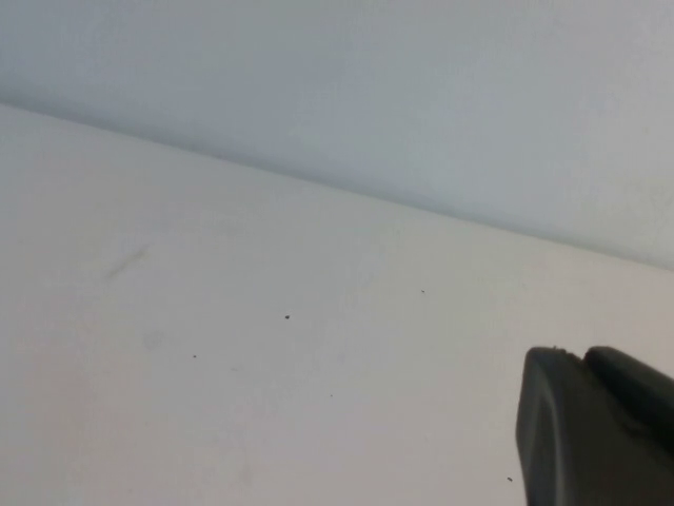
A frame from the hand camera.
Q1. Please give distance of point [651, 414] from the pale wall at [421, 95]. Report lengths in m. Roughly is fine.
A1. 0.63 m

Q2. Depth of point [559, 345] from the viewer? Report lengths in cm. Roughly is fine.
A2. 53 cm

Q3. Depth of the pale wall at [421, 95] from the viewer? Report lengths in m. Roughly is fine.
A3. 0.69 m

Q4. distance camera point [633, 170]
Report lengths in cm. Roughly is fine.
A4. 68 cm

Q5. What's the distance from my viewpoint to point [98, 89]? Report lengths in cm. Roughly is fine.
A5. 77 cm

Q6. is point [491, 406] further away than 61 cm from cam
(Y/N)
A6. N

